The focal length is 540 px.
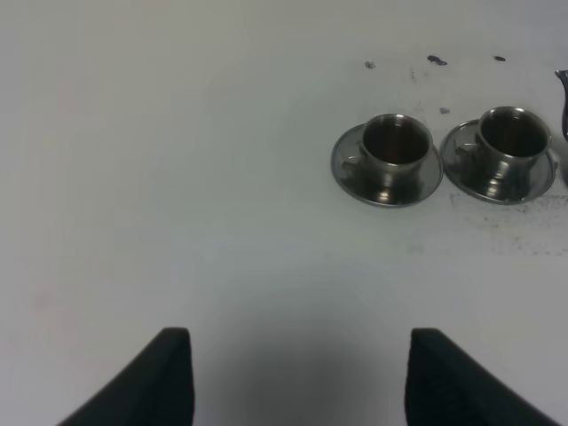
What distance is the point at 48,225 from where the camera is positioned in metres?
0.42

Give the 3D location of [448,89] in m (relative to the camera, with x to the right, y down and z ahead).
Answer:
(0.156, -0.124, 0.528)

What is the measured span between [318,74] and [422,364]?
467 millimetres

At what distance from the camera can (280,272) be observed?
40.5 cm

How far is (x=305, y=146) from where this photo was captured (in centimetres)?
48.0

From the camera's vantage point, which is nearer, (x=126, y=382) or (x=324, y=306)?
(x=126, y=382)

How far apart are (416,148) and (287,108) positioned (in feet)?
0.43

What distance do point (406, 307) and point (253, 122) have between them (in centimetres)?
22.0

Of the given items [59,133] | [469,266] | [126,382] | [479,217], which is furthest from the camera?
[59,133]

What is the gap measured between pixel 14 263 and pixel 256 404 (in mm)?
209

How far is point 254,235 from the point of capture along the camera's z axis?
1.390 feet

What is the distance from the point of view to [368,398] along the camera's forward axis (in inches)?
13.89

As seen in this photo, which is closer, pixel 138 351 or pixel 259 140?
pixel 138 351

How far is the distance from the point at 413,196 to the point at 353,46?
0.669ft

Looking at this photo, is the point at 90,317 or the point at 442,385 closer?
the point at 442,385

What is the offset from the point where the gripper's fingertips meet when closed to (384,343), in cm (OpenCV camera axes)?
(6.3, 5.8, 25.1)

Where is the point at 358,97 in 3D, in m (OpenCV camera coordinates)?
(0.067, -0.115, 0.519)

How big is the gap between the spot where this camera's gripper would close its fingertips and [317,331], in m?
0.26

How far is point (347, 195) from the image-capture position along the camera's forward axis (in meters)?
0.45

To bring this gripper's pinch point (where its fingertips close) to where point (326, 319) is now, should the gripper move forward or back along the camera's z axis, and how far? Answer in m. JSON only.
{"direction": "forward", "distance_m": 0.260}

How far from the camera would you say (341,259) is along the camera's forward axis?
1.355 feet

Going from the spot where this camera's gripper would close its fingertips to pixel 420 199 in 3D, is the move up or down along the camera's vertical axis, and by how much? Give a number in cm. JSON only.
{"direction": "up", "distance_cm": 4.4}

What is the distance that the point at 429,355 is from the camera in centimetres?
10.8

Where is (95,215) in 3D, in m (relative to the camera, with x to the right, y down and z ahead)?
(-0.154, -0.001, 0.431)

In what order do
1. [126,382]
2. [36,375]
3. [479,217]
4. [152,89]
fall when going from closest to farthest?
[126,382] → [36,375] → [479,217] → [152,89]

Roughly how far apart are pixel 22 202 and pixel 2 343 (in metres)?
0.12

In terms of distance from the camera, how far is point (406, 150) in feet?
1.47
